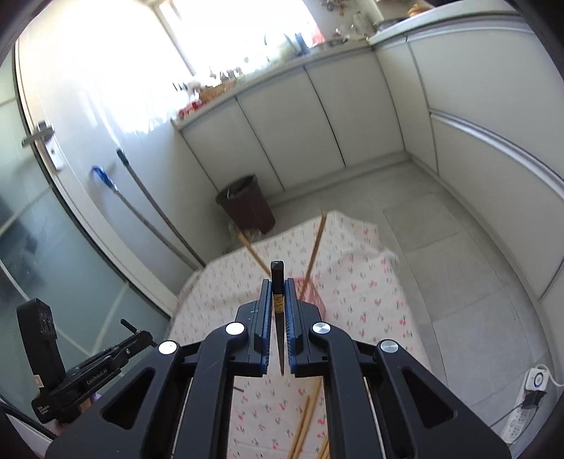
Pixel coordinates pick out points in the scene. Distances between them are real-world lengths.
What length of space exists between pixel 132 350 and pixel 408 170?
136.8cm

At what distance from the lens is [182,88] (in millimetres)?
1217

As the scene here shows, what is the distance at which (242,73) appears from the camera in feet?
4.412

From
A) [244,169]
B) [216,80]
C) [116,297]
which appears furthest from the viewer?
[216,80]

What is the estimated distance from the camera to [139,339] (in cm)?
18.1

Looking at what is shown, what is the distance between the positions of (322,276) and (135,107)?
3.741 feet

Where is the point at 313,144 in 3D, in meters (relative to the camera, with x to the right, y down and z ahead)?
(0.196, -0.497, 1.133)

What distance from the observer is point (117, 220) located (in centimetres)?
61.8

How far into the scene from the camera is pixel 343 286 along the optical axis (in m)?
0.432

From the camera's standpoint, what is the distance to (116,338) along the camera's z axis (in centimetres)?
40.6

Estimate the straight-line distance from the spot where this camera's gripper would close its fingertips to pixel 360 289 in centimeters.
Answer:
33.2

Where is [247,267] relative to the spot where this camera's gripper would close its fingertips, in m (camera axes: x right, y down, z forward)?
(-0.089, 0.062, 0.486)

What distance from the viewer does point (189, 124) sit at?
1081mm

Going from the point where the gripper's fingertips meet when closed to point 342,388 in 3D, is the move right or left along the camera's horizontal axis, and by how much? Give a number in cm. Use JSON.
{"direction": "right", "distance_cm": 1.7}

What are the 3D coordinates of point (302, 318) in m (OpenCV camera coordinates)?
(0.010, 0.036, 0.087)

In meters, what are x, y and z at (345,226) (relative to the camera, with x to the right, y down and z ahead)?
(0.181, -0.020, 0.569)

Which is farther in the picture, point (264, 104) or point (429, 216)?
point (264, 104)

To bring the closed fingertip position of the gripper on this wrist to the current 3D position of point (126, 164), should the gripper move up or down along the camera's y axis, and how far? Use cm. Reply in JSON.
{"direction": "up", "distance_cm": 27.8}

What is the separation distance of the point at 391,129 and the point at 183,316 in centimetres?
133.3

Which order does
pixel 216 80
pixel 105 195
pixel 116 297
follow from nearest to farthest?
pixel 116 297 < pixel 105 195 < pixel 216 80

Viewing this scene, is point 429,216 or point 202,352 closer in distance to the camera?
point 202,352

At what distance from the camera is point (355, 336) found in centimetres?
33.5

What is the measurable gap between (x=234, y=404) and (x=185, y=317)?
1.086ft

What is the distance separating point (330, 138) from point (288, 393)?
116.7 cm

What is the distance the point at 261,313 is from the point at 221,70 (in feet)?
6.164

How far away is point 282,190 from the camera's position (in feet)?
4.390

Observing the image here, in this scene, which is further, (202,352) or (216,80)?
(216,80)
